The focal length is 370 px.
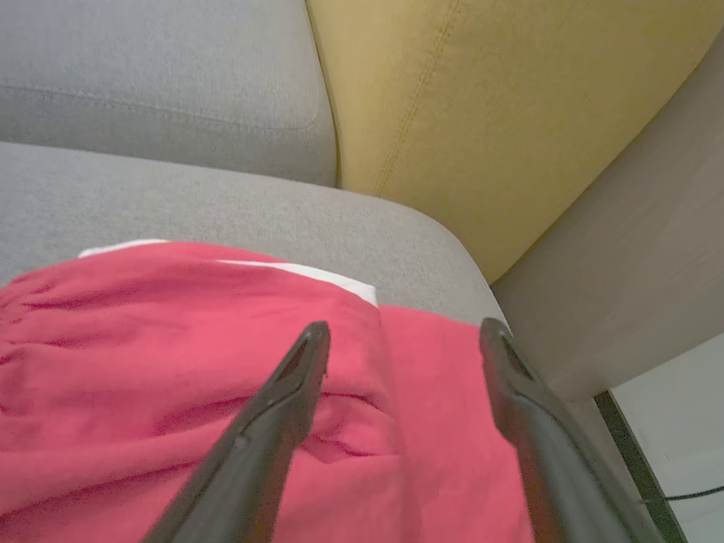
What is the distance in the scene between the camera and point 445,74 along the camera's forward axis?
33.7 cm

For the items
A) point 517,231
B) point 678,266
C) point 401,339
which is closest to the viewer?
point 401,339

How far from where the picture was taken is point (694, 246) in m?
0.371

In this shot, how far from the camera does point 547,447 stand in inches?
2.48

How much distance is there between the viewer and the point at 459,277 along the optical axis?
1.078 ft

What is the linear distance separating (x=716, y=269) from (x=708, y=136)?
143 mm

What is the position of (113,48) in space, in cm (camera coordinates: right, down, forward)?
(-23.6, -21.2, 38.4)

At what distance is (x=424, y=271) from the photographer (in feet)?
1.012

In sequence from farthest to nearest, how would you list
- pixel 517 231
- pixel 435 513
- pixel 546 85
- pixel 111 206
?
pixel 517 231, pixel 546 85, pixel 111 206, pixel 435 513

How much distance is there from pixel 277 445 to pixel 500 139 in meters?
0.372

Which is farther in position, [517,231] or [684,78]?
[517,231]

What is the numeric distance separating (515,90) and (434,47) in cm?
8.1

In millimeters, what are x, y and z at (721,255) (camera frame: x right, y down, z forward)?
(373, -19, 347)

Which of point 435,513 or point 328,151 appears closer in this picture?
point 435,513

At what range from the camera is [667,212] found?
40.0 cm

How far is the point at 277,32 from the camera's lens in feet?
1.739

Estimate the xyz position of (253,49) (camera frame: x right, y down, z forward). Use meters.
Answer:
(-0.128, -0.263, 0.473)

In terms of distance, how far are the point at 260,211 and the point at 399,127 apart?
0.610 feet

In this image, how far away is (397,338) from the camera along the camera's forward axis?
0.214 meters

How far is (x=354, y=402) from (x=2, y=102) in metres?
0.393

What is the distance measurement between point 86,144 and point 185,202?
167 millimetres

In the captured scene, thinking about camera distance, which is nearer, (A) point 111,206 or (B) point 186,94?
(A) point 111,206

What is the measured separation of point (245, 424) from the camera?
0.073 metres
